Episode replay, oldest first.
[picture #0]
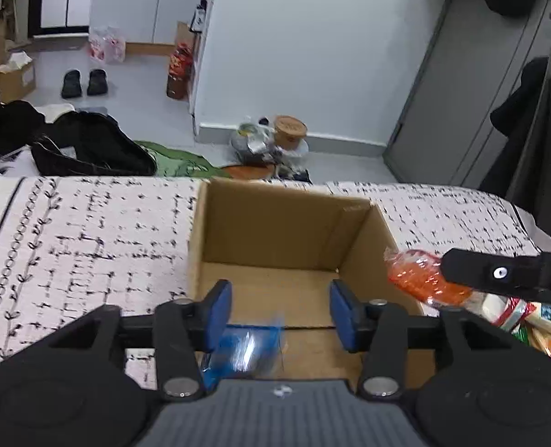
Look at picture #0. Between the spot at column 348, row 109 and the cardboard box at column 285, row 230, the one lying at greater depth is the spot at column 348, row 109.
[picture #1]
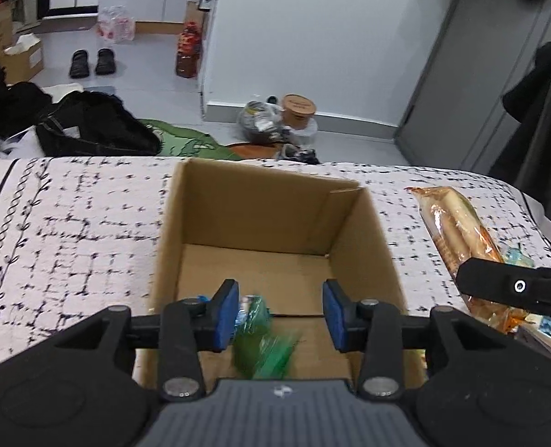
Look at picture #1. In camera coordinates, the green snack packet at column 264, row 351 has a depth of 23.0 centimeters.
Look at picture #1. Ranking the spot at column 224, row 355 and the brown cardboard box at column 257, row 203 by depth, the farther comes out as the brown cardboard box at column 257, row 203.
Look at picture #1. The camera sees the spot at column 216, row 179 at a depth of 26.7 centimeters.
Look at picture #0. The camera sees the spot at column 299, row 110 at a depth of 139.8 centimeters.
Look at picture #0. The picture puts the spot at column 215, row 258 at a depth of 32.1 centimeters.
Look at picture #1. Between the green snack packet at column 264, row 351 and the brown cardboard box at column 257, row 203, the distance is 12.1 centimeters.
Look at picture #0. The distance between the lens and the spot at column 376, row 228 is 28.8 centimeters.
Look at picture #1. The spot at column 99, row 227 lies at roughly 30.9 centimeters from the camera.
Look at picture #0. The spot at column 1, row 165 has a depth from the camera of 78.6 centimeters.
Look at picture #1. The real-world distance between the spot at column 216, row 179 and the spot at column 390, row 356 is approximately 21.9 centimeters.
